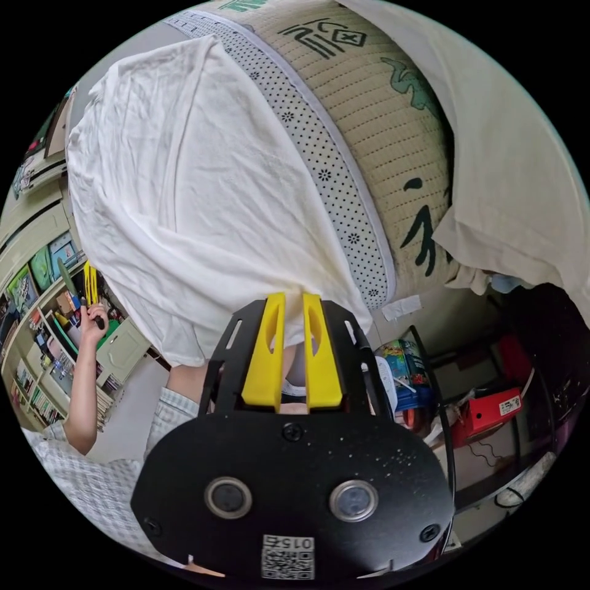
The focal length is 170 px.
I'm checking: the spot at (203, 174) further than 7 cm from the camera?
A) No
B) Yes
B)

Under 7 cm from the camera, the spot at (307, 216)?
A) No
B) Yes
A)

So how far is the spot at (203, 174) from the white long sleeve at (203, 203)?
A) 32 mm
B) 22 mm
A)

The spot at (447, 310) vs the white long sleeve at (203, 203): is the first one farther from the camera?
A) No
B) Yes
B)

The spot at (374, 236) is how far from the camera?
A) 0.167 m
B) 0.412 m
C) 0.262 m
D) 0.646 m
A)

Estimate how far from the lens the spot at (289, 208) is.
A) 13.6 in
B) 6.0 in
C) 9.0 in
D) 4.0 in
B)

